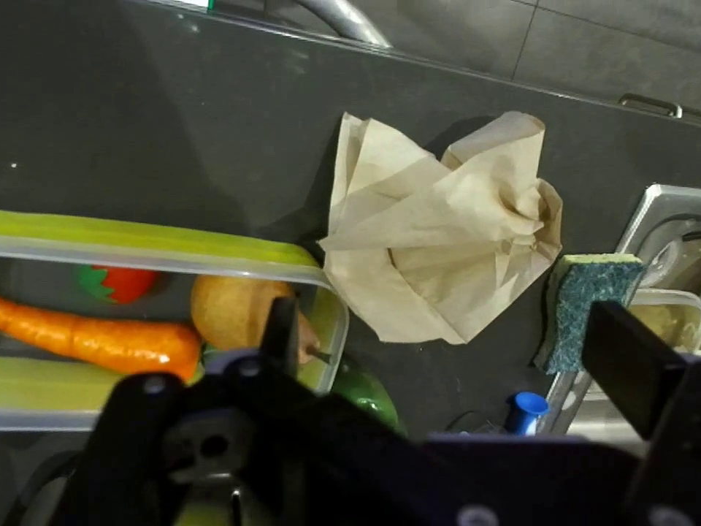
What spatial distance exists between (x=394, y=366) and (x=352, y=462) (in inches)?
14.66

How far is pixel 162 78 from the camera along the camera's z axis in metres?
0.303

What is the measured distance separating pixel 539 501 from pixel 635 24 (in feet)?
4.823

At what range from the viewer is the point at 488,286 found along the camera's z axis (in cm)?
34.2

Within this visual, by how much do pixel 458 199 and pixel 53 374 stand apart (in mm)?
273

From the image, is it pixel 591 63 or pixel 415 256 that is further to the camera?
pixel 591 63

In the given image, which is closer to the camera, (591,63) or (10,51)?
(10,51)

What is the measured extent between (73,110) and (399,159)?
18.7 cm

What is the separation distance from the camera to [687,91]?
1382mm

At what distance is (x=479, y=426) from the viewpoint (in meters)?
0.509

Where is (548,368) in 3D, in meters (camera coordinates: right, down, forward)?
(0.171, 0.092, 0.466)

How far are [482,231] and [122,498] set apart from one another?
278mm

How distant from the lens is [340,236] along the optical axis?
31.8 centimetres

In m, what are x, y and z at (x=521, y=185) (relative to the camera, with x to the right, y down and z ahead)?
(0.103, -0.047, 0.324)

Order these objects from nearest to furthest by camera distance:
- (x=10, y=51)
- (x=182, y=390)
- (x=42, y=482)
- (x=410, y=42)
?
1. (x=182, y=390)
2. (x=10, y=51)
3. (x=42, y=482)
4. (x=410, y=42)

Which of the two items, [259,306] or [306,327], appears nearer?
[306,327]

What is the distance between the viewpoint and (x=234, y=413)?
11.0 centimetres

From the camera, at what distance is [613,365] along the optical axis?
146 millimetres

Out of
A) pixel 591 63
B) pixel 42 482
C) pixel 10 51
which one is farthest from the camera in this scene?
pixel 591 63

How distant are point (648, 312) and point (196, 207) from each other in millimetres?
526

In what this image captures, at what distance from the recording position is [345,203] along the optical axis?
0.335 m

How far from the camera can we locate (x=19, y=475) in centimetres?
40.2

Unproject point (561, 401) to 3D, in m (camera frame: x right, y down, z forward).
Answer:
(0.202, 0.133, 0.516)
